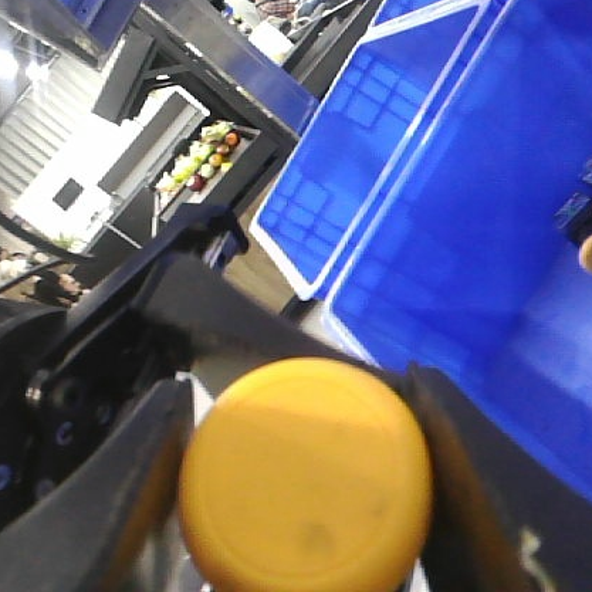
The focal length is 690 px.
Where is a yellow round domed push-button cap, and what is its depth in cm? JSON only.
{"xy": [308, 481], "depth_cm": 9.1}
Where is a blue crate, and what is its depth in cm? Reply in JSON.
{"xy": [463, 283], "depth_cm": 58.8}
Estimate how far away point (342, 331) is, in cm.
55.6
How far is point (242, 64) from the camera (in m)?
1.08
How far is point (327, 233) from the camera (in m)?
1.06
